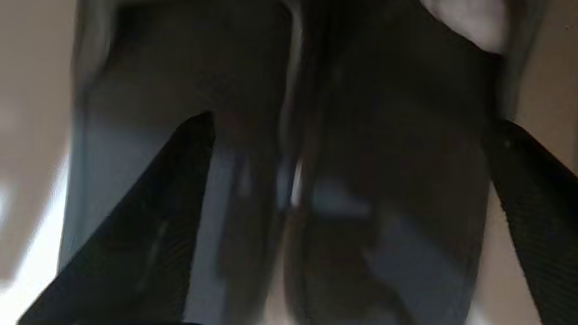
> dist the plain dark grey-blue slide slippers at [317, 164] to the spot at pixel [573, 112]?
4.9 in
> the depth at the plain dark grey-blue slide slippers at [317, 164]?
6.7 in
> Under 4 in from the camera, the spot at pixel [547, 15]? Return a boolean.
false
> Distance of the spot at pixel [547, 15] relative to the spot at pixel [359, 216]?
5.1 in
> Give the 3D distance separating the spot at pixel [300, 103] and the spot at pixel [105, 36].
3.1 in
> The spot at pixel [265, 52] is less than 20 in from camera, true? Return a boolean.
true
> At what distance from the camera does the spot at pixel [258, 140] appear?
6.4 in
